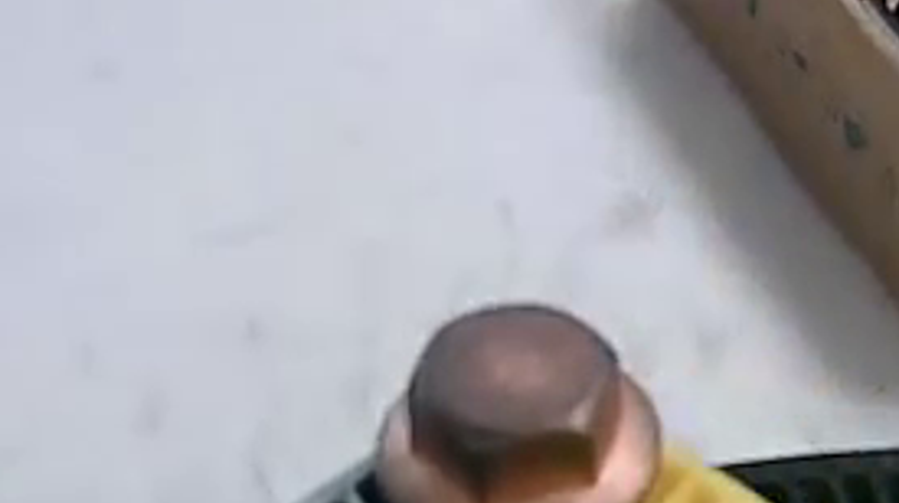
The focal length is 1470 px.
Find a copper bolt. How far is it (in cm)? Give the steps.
Pixel: (521, 445)
Opposite edges: (414, 381), (640, 500)
Apparent size = √((640 - 414)² + (500 - 381)²) = 255 px
Actual size ≈ 1.9 cm
Distance = focal length × actual size / apparent size = 1470 × 1.9 / 255 = 11.0 cm
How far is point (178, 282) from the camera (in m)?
0.317
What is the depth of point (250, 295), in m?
0.316
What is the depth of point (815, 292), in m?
0.332
